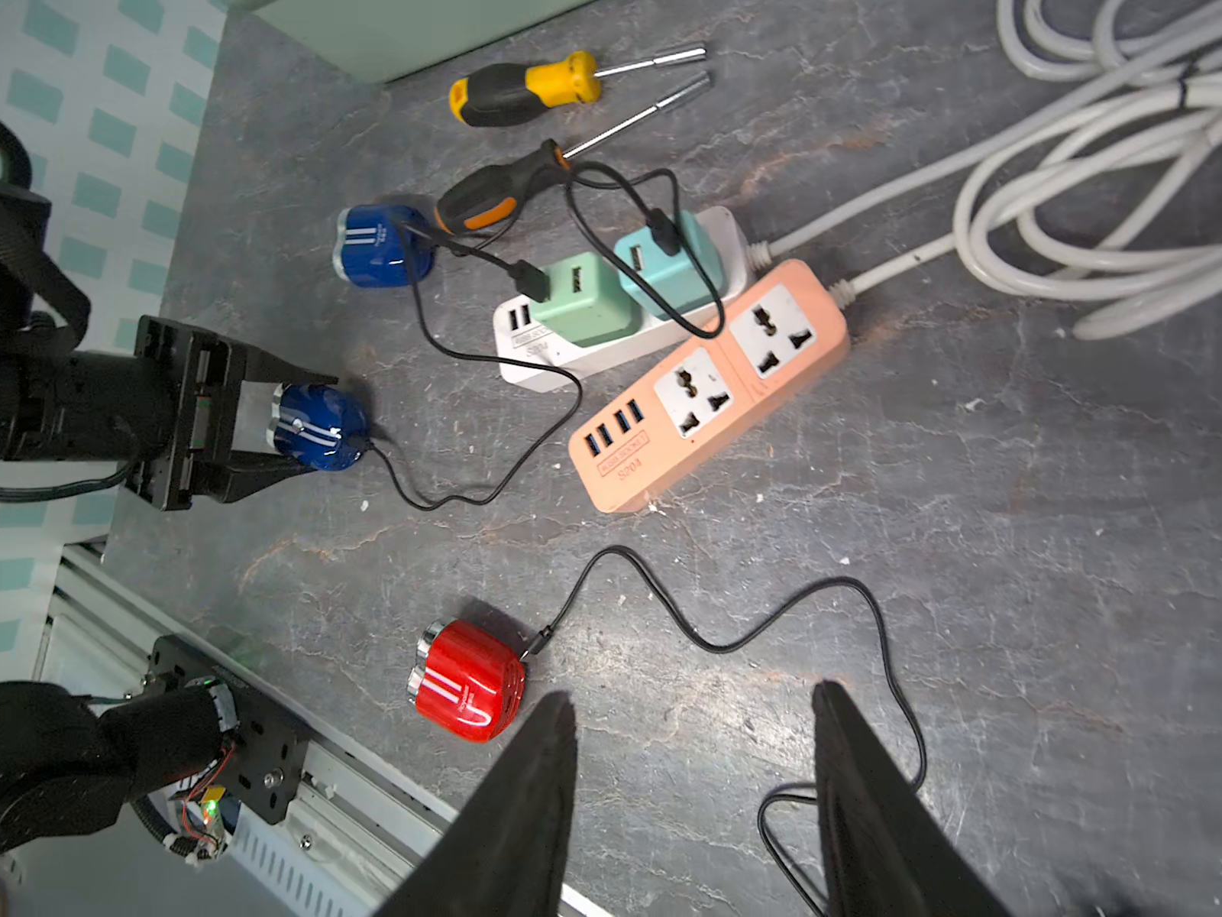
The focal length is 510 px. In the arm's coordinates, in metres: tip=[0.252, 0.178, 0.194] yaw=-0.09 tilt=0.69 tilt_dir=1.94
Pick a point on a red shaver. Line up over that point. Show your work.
Red shaver: at (468, 676)
Where the gripper would land: (813, 601)
Error right in the image ≈ -0.197 m
Error up in the image ≈ -0.047 m
Image right, in the arm's axes = (cos(yaw), sin(yaw)) = (cos(-0.09), sin(-0.09)) = (0.996, -0.090)
Image up, in the arm's axes = (-sin(yaw), cos(yaw)) = (0.090, 0.996)
Move = error right × image right + error up × image up = -0.197 × (0.996, -0.090) + (-0.047) × (0.090, 0.996) = (-0.200, -0.029) m
Target = tip + move = (0.252, 0.178) + (-0.200, -0.029) = (0.052, 0.149) m
Length of the move = √((-0.200)² + (-0.029)²) = 0.202 m
Lined up before moving (within 0.02 m)? 0.202 ≥ 0.02, so no
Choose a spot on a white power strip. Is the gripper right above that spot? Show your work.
White power strip: at (529, 341)
Where the gripper would land: (813, 601)
Error right in the image ≈ -0.158 m
Error up in the image ≈ 0.136 m
Image right, in the arm's axes = (cos(yaw), sin(yaw)) = (cos(-0.09), sin(-0.09)) = (0.996, -0.090)
Image up, in the arm's axes = (-sin(yaw), cos(yaw)) = (0.090, 0.996)
Move = error right × image right + error up × image up = -0.158 × (0.996, -0.090) + 0.136 × (0.090, 0.996) = (-0.145, 0.150) m
Target = tip + move = (0.252, 0.178) + (-0.145, 0.150) = (0.107, 0.328) m
Length of the move = √((-0.145)² + 0.150²) = 0.209 m
Lined up (within 0.02 m)? 0.209 ≥ 0.02, so no
